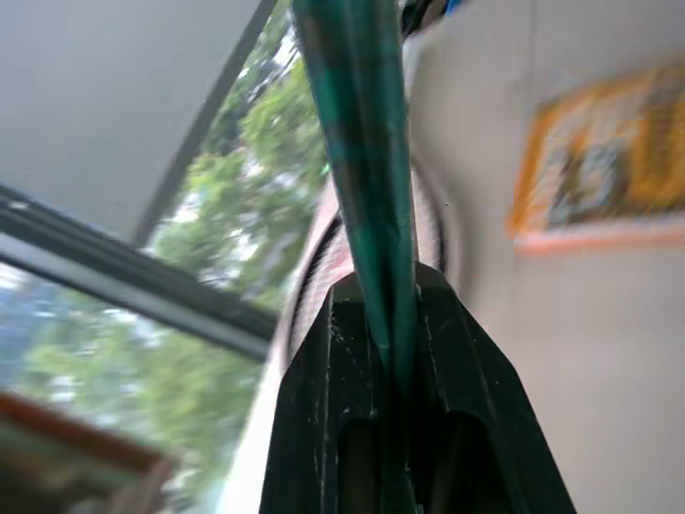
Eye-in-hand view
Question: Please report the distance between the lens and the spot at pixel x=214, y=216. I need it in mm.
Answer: Close to 1016 mm.

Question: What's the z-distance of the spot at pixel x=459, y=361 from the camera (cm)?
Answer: Looks like 6.2 cm.

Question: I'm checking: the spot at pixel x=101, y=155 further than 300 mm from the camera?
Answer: yes

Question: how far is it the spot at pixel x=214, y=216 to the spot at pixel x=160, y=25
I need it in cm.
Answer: I'd say 41.5 cm.

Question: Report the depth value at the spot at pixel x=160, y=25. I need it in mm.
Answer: Roughly 755 mm from the viewpoint.

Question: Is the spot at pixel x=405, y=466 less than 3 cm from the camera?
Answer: no

